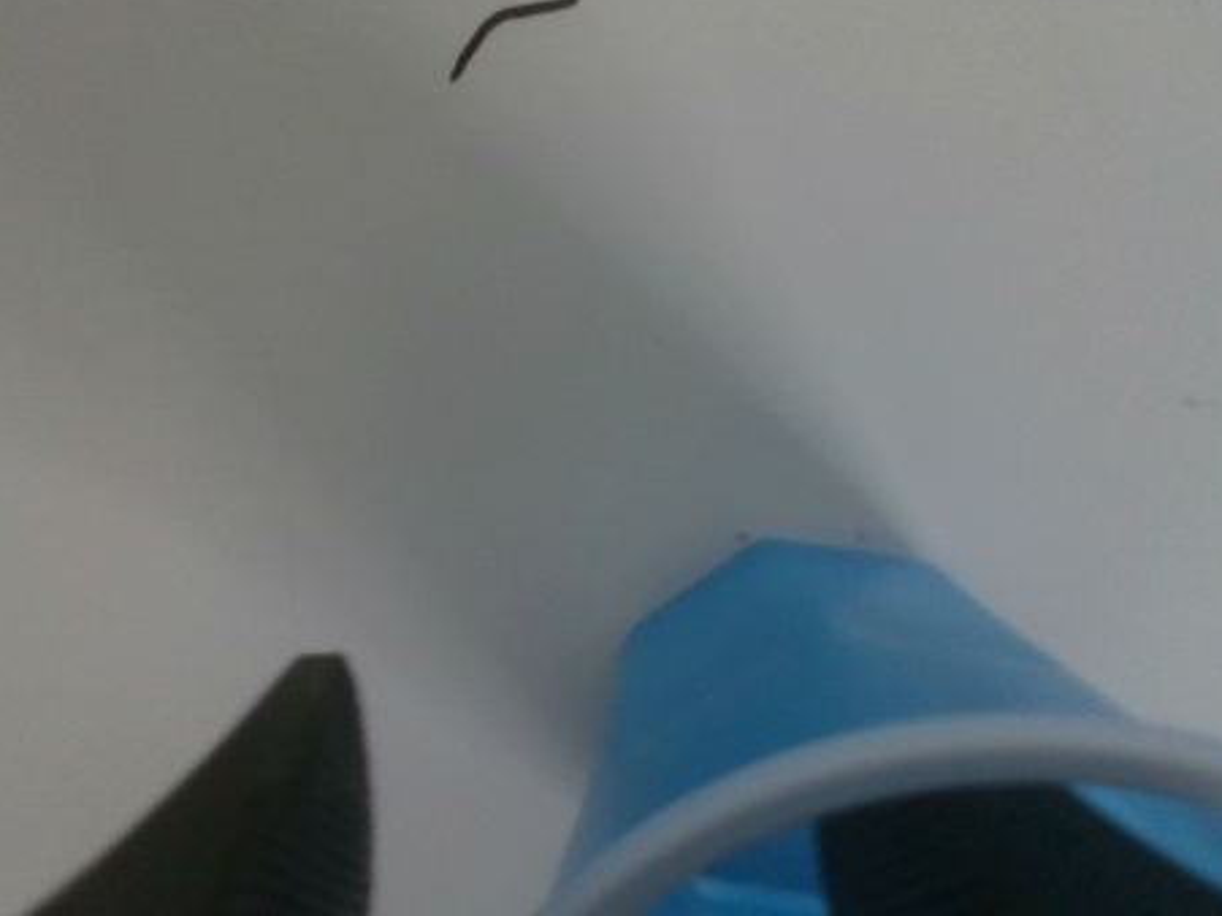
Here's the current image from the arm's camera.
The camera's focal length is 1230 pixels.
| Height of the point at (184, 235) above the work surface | 0.0 centimeters |
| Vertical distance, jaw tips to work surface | 2.4 centimeters |
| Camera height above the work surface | 13.7 centimeters |
